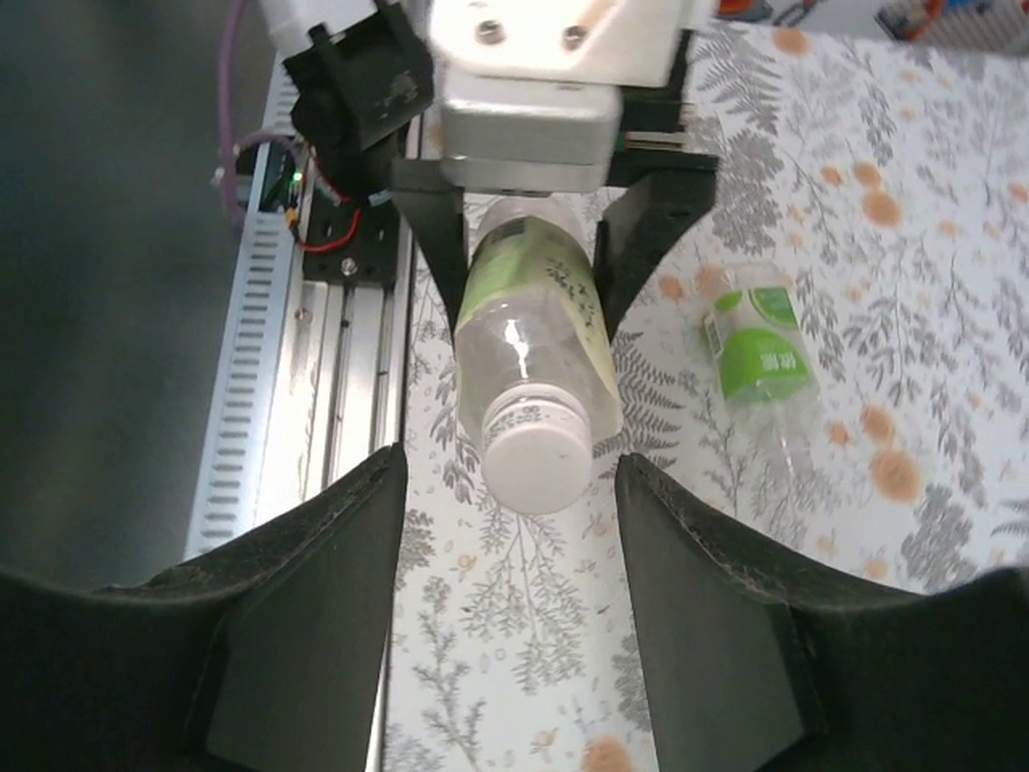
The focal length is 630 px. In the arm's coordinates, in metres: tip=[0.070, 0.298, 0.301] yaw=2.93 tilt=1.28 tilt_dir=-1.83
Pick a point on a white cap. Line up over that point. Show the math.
White cap: at (541, 462)
Going straight down, the gripper lands at: (500, 483)
Gap right in the picture ≈ 0.009 m
Gap up in the picture ≈ 0.004 m
Picture right, in the arm's axes = (cos(yaw), sin(yaw)) = (cos(2.93), sin(2.93)) = (-0.978, 0.210)
Picture up, in the arm's axes = (-sin(yaw), cos(yaw)) = (-0.210, -0.978)
Move = gap right × picture right + gap up × picture up = 0.009 × (-0.978, 0.210) + 0.004 × (-0.210, -0.978) = (-0.010, -0.002) m
Target = tip + move = (0.070, 0.298) + (-0.010, -0.002) = (0.060, 0.296) m
Length of the move = √((-0.010)² + (-0.002)²) = 0.010 m
Lined up before the move (within 0.02 m)? 0.010 < 0.02, so yes
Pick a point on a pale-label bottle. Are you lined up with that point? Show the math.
Pale-label bottle: at (531, 330)
Going straight down, the gripper lands at: (500, 483)
Gap right in the picture ≈ 0.009 m
Gap up in the picture ≈ 0.049 m
Picture right, in the arm's axes = (cos(yaw), sin(yaw)) = (cos(2.93), sin(2.93)) = (-0.978, 0.210)
Picture up, in the arm's axes = (-sin(yaw), cos(yaw)) = (-0.210, -0.978)
Move = gap right × picture right + gap up × picture up = 0.009 × (-0.978, 0.210) + 0.049 × (-0.210, -0.978) = (-0.019, -0.046) m
Target = tip + move = (0.070, 0.298) + (-0.019, -0.046) = (0.051, 0.252) m
Length of the move = √((-0.019)² + (-0.046)²) = 0.050 m
Lined up (within 0.02 m)? 0.050 ≥ 0.02, so no
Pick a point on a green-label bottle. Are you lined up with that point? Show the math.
Green-label bottle: at (759, 346)
Going straight down, the gripper lands at: (500, 483)
Gap right in the picture ≈ 0.210 m
Gap up in the picture ≈ 0.163 m
Picture right, in the arm's axes = (cos(yaw), sin(yaw)) = (cos(2.93), sin(2.93)) = (-0.978, 0.210)
Picture up, in the arm's axes = (-sin(yaw), cos(yaw)) = (-0.210, -0.978)
Move = gap right × picture right + gap up × picture up = 0.210 × (-0.978, 0.210) + 0.163 × (-0.210, -0.978) = (-0.240, -0.115) m
Target = tip + move = (0.070, 0.298) + (-0.240, -0.115) = (-0.170, 0.183) m
Length of the move = √((-0.240)² + (-0.115)²) = 0.266 m
Lined up (within 0.02 m)? 0.266 ≥ 0.02, so no
